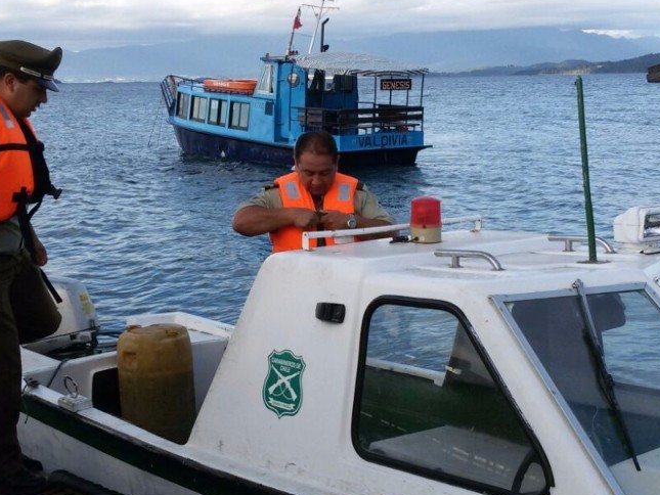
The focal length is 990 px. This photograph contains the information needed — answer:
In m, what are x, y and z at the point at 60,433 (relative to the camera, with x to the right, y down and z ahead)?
(-1.42, 0.98, 5.24)

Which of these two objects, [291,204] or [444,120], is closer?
[291,204]

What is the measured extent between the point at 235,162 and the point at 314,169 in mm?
29320

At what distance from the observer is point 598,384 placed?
11.0 feet

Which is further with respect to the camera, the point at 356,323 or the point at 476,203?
the point at 476,203

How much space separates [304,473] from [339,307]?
68 centimetres

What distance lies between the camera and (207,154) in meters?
35.5

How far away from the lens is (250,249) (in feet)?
60.6

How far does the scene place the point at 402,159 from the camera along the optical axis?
31.7 meters

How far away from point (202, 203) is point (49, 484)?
21105mm

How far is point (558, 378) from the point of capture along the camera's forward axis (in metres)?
3.33

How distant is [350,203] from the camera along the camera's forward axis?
5.14m

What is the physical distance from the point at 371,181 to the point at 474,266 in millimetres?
26143

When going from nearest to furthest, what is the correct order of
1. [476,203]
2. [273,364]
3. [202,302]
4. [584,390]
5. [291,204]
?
[584,390] → [273,364] → [291,204] → [202,302] → [476,203]

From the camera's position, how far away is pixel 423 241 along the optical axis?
429 cm

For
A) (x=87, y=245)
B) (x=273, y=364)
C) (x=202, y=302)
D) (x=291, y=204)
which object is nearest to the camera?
(x=273, y=364)

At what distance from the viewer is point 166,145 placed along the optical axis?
149ft

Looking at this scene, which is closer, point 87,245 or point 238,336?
point 238,336

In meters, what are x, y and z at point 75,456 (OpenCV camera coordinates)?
(-1.35, 1.10, 5.24)

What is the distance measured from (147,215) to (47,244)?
16.4 feet

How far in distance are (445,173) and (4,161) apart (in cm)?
2769

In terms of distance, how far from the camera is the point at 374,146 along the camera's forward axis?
30.9m

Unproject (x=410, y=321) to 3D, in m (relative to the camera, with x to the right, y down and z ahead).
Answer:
(0.30, 0.27, 3.64)
